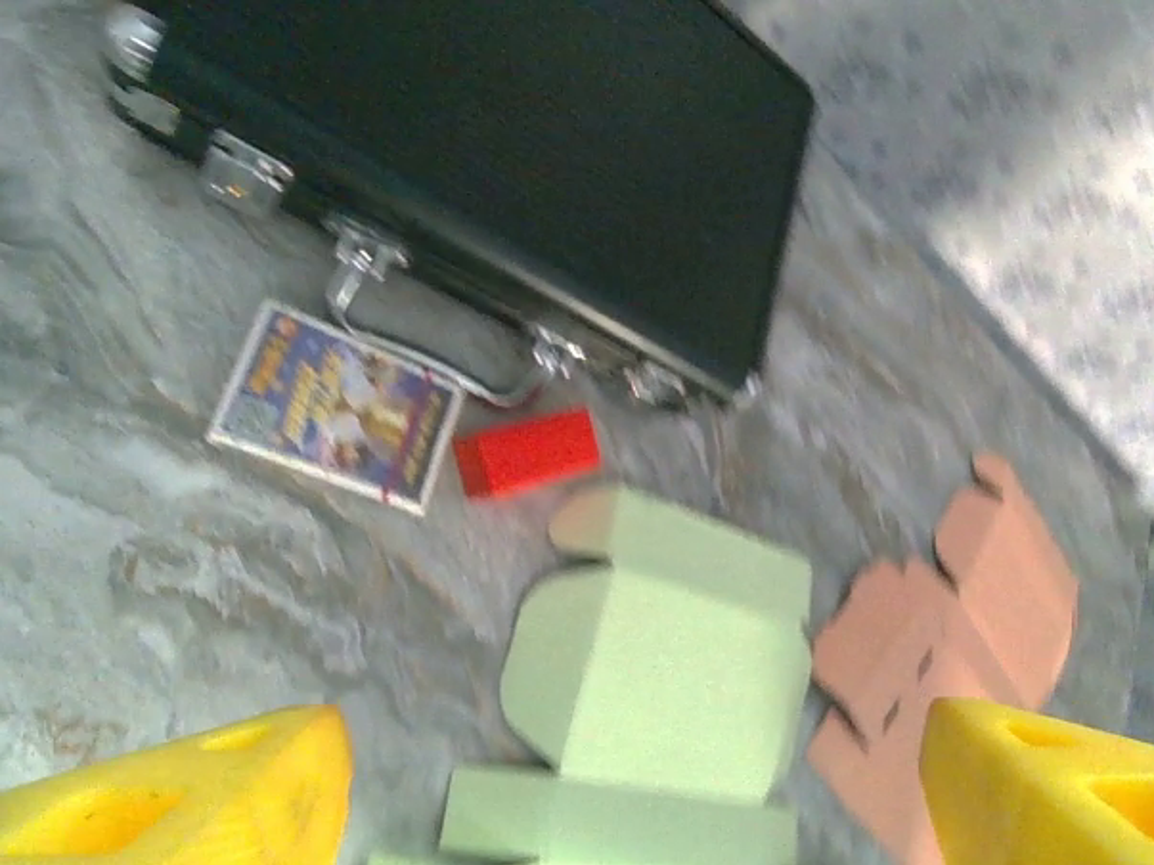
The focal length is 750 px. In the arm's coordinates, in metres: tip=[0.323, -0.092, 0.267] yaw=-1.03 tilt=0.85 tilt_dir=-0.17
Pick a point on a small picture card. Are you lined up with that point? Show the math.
Small picture card: at (335, 406)
Where the gripper would land if lowered vertically: (249, 634)
Error right in the picture ≈ 0.022 m
Error up in the picture ≈ 0.092 m
Picture right, in the arm's axes = (cos(yaw), sin(yaw)) = (cos(-1.03), sin(-1.03)) = (0.515, -0.857)
Picture up, in the arm's axes = (-sin(yaw), cos(yaw)) = (0.857, 0.515)
Move = error right * picture right + error up * picture up = 0.022 * (0.515, -0.857) + 0.092 * (0.857, 0.515) = (0.090, 0.029) m
Goal = tip + move = (0.323, -0.092) + (0.090, 0.029) = (0.413, -0.063) m
Distance to move = sqrt(0.090^2 + 0.029^2) = 0.095 m
Lined up (within 0.02 m)? 0.095 >= 0.02, so no
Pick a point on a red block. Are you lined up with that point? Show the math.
Red block: at (527, 452)
Where the gripper would land if lowered vertically: (249, 634)
Error right in the picture ≈ 0.105 m
Error up in the picture ≈ 0.079 m
Picture right, in the arm's axes = (cos(yaw), sin(yaw)) = (cos(-1.03), sin(-1.03)) = (0.515, -0.857)
Picture up, in the arm's axes = (-sin(yaw), cos(yaw)) = (0.857, 0.515)
Move = error right * picture right + error up * picture up = 0.105 * (0.515, -0.857) + 0.079 * (0.857, 0.515) = (0.122, -0.049) m
Goal = tip + move = (0.323, -0.092) + (0.122, -0.049) = (0.445, -0.141) m
Distance to move = sqrt(0.122^2 + (-0.049)^2) = 0.131 m
Lined up (within 0.02 m)? 0.131 >= 0.02, so no
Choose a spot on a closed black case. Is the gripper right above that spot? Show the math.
Closed black case: at (496, 175)
Where the gripper would land if lowered vertically: (249, 634)
Error right in the picture ≈ 0.067 m
Error up in the picture ≈ 0.185 m
Picture right, in the arm's axes = (cos(yaw), sin(yaw)) = (cos(-1.03), sin(-1.03)) = (0.515, -0.857)
Picture up, in the arm's axes = (-sin(yaw), cos(yaw)) = (0.857, 0.515)
Move = error right * picture right + error up * picture up = 0.067 * (0.515, -0.857) + 0.185 * (0.857, 0.515) = (0.193, 0.038) m
Goal = tip + move = (0.323, -0.092) + (0.193, 0.038) = (0.516, -0.054) m
Distance to move = sqrt(0.193^2 + 0.038^2) = 0.197 m
Lined up (within 0.02 m)? 0.197 >= 0.02, so no
